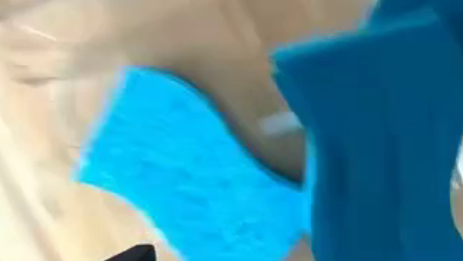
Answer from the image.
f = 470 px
> Can you estimate how wide the blue sponge near (167, 158) actually is in centimeters? Format: JSON
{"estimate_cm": 5.5}
> depth from camera for the blue sponge near (167, 158)
[centimeters] Format: JSON
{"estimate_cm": 20.2}
> Quick question, how long is the blue sponge near (167, 158) in centimeters? Format: JSON
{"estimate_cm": 10.0}
